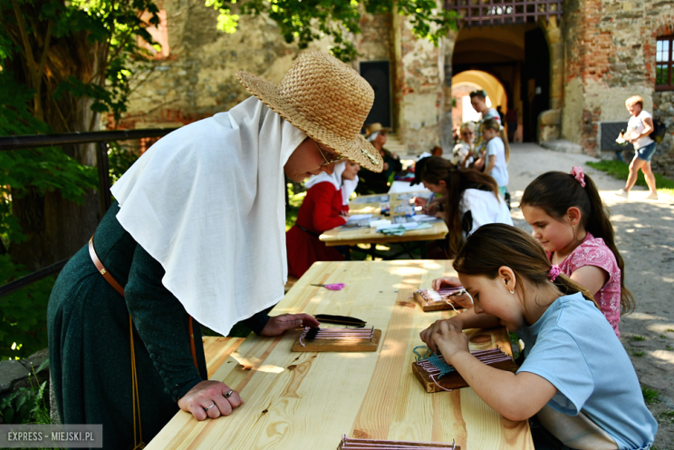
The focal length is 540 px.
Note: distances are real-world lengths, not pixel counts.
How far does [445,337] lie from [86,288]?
1037mm

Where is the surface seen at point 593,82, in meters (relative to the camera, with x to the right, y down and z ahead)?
(6.48, -3.60, 13.70)

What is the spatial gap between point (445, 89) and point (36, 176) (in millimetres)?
12070

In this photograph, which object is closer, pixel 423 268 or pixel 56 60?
pixel 423 268

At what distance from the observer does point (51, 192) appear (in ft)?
16.1

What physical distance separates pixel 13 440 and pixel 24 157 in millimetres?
2030

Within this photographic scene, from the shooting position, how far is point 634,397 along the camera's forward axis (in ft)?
4.72

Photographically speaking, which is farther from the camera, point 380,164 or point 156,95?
point 156,95

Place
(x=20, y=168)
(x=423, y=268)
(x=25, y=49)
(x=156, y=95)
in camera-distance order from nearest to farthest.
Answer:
(x=423, y=268) → (x=20, y=168) → (x=25, y=49) → (x=156, y=95)

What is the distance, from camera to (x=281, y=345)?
184 centimetres

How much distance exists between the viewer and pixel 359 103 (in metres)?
1.54

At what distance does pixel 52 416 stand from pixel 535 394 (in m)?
2.28

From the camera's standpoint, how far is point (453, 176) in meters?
4.21

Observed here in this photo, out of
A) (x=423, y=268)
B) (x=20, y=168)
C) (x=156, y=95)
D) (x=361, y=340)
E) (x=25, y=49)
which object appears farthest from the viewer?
(x=156, y=95)

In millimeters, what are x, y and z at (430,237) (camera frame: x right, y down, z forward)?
(683, 89, 3952)

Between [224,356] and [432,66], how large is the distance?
12.3m

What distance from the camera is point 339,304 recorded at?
87.9 inches

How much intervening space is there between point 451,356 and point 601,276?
922mm

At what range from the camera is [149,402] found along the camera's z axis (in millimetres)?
1589

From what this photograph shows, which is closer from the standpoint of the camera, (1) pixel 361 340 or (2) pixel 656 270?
(1) pixel 361 340

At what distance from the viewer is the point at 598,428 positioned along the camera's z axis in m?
1.41

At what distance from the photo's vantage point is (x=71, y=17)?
469 centimetres

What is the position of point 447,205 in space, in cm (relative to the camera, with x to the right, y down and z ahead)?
(88, -16, 434)
